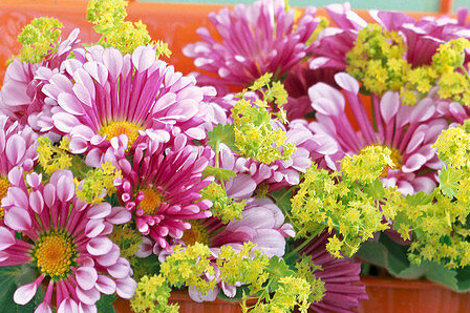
Check the length of the pink daisy flower near (124,103). Use a full sentence.
=> The estimated length of the pink daisy flower near (124,103) is 66 millimeters.
Depth reading at the flower bouquet in pot near (425,229)? Use a full sentence.
=> Measured from the camera, the flower bouquet in pot near (425,229) is 698 millimeters away.
I'd like the distance from the camera to the pink daisy flower near (124,103). Use a full sentence.
=> From where the picture was taken, the pink daisy flower near (124,103) is about 671 millimeters away.
How far does the pink daisy flower near (124,103) sit from the flower bouquet in pot near (425,229)? Use a full sentence.
=> A string stretched from the flower bouquet in pot near (425,229) to the pink daisy flower near (124,103) would measure 135 millimeters.
